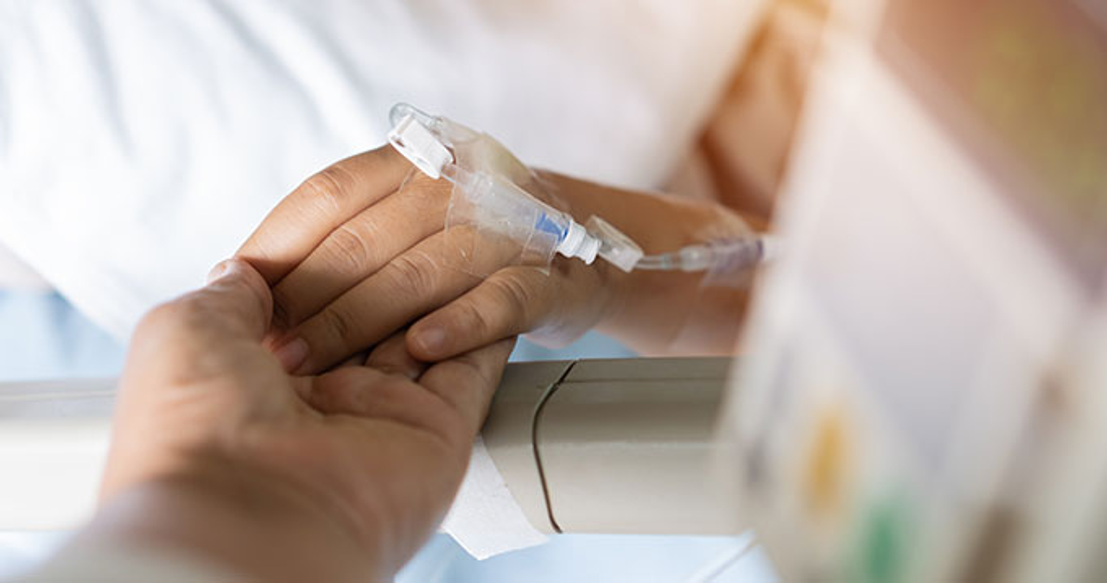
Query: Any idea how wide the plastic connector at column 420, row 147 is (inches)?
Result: Just about 0.5 in.
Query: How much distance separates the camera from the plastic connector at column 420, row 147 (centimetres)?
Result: Close to 51.0 cm.
